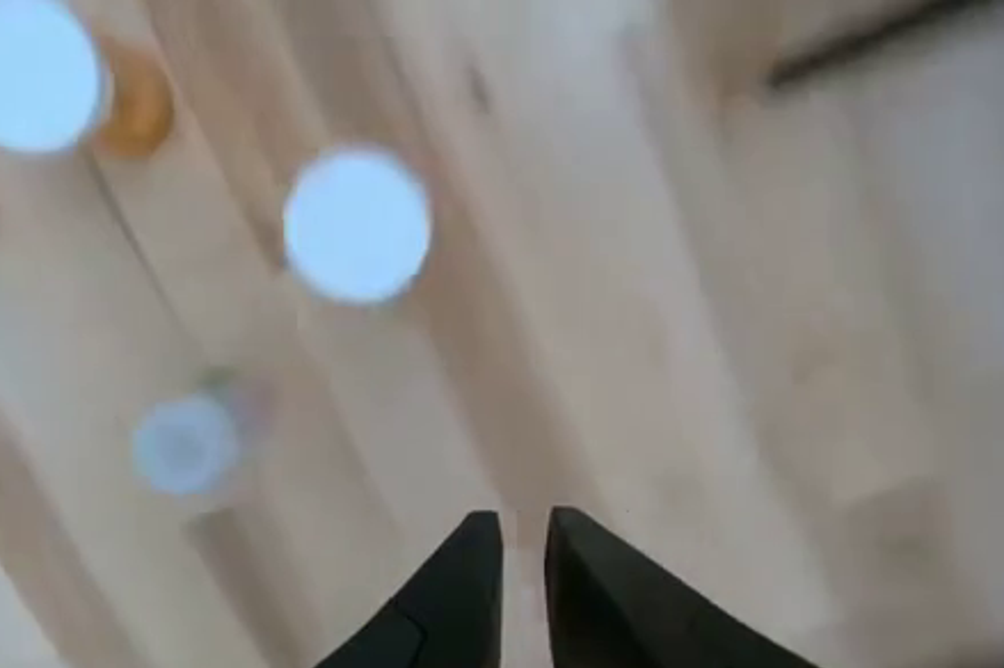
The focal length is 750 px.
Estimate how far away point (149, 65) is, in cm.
26.4
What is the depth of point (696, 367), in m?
0.302
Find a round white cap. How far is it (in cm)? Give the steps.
Location: (186, 435)
Edges: (135, 460), (239, 433)
Span in pixels = √((239 - 135)² + (460 - 433)²) = 107 px
Actual span ≈ 3.6 cm
Depth = focal length · actual span / span in pixels = 750 · 3.6 / 107 = 25.2 cm
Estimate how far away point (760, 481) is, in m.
0.315
